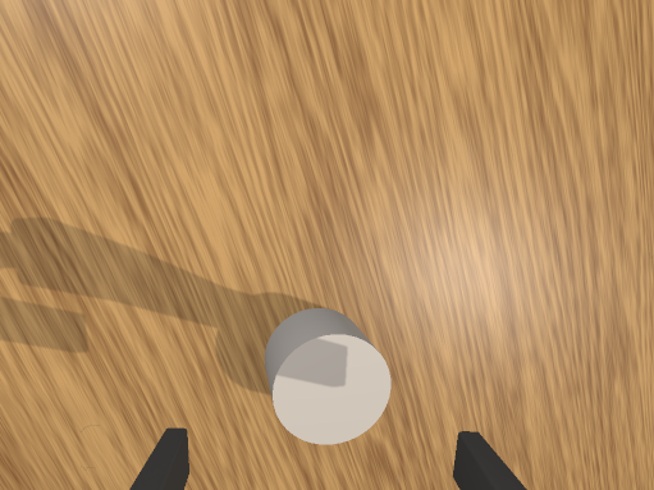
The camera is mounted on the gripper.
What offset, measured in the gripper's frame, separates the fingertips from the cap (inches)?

Looks like 0.1 inches right, 0.2 inches up and 1.5 inches forward.

